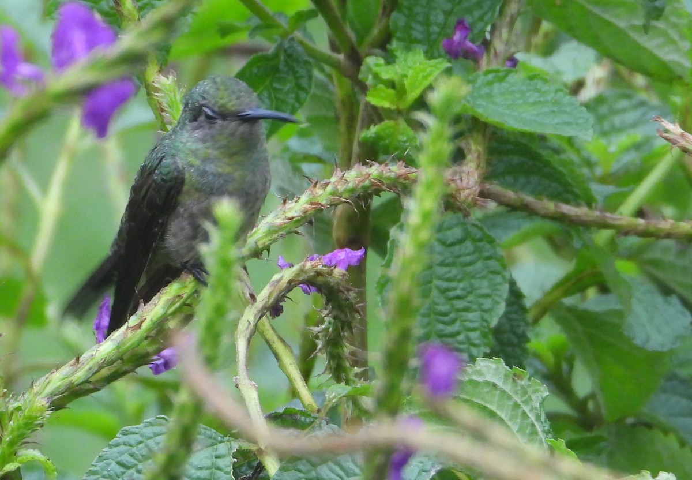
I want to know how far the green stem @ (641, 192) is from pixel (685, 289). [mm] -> Around 37 mm
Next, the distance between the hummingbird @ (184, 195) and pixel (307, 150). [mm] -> Around 41 mm
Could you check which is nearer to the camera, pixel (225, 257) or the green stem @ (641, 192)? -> Pixel (225, 257)
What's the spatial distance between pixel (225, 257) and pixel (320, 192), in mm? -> Around 95 mm
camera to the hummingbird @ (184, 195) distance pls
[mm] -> Around 406 mm
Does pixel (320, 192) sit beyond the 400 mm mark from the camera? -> No
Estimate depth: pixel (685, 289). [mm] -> Around 403 mm
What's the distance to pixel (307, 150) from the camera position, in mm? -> Around 404 mm
